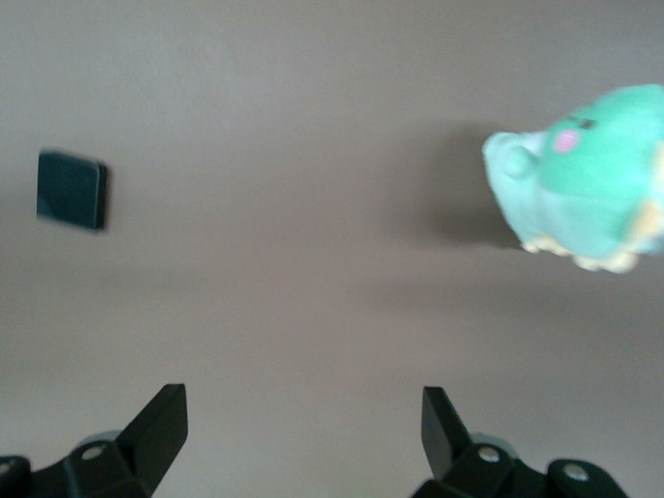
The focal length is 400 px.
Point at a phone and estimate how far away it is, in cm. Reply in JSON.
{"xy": [71, 190], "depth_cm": 45.4}
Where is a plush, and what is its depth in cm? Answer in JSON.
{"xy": [587, 175], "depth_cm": 28.6}
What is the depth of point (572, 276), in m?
0.466
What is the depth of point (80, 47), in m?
0.429
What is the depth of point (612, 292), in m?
0.469
